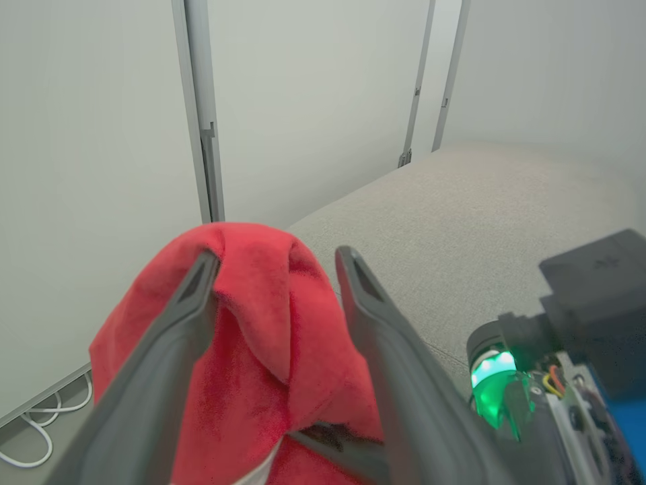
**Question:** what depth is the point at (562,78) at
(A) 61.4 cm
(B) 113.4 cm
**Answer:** B

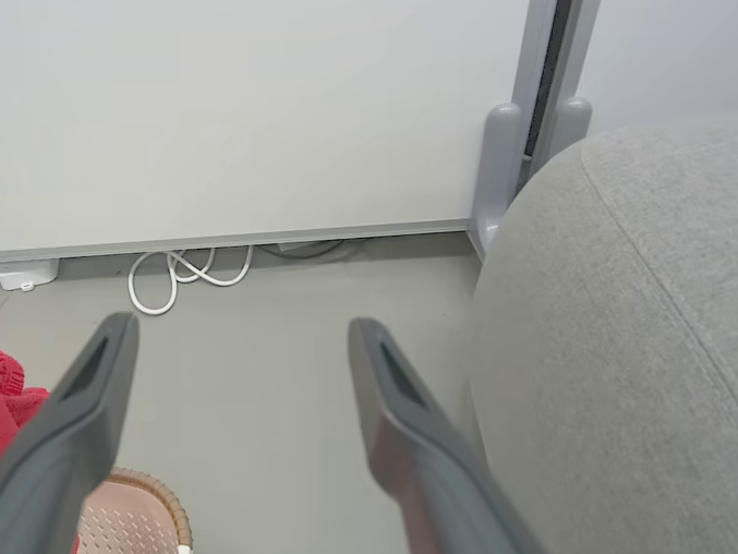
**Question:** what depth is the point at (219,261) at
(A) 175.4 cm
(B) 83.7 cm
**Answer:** B

